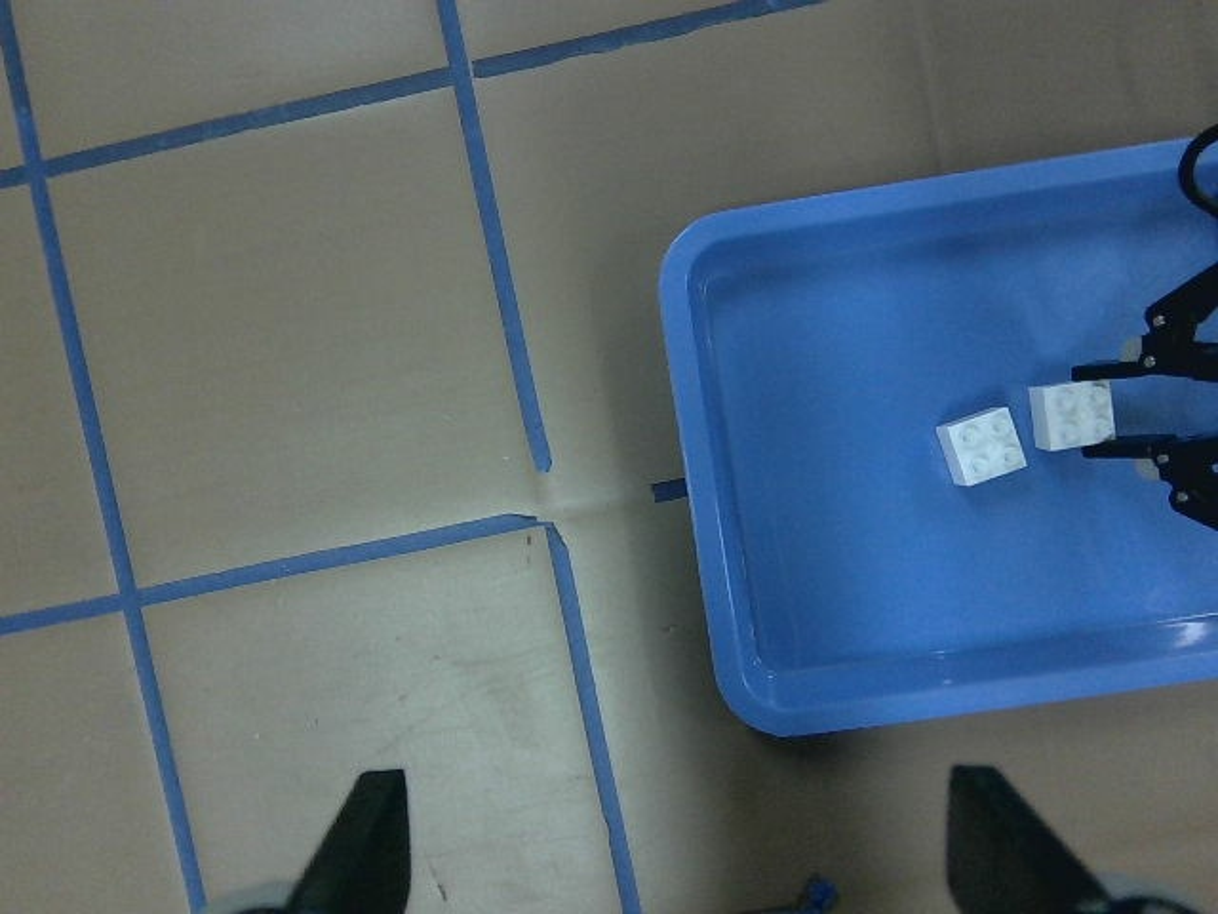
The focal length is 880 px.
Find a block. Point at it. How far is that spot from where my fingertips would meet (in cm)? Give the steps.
Where the fingertips would meet: pixel (682, 777), depth ≈ 16.0 cm
Block: pixel (979, 442), depth ≈ 44.5 cm
Forward = object depth − fingertip depth = 44.5 − 16.0 = 28.5 cm
Right of the fingertips ≈ 17.2 cm
Down from the fingertips ≈ -6.7 cm
Total distance = √(forward² + right² + down²) = √(28.5² + 17.2² + (-6.7)²) = 34.0 cm
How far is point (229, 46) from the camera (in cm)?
47.3
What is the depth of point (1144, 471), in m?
0.429
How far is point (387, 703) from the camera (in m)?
0.487
